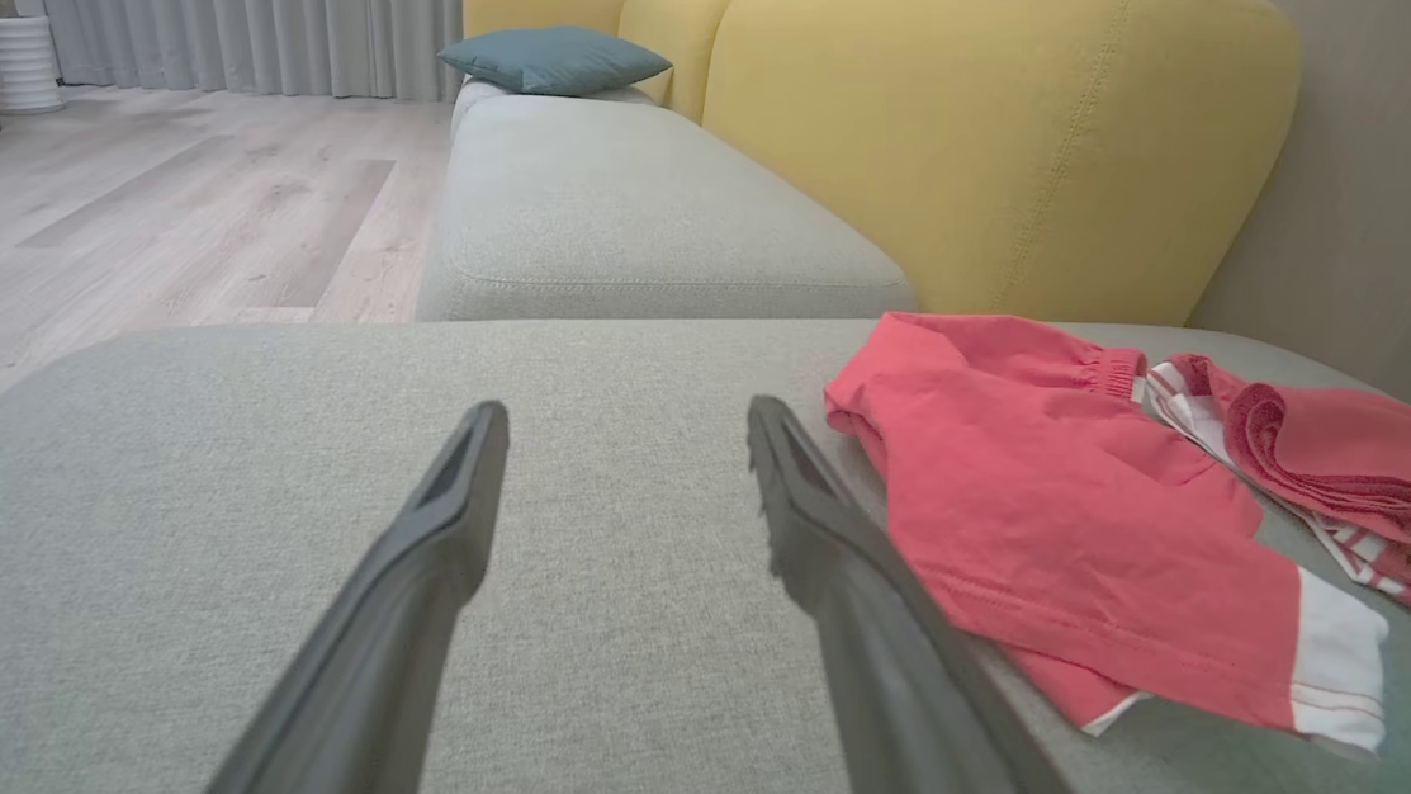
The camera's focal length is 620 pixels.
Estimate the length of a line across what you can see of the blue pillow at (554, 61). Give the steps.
Actual size ≈ 63.0 cm
Edges: (444, 61), (668, 61)
Size in pixels = 668 − 444 = 224 px
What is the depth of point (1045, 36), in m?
0.60
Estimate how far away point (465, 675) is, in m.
0.21
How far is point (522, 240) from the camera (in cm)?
65.1
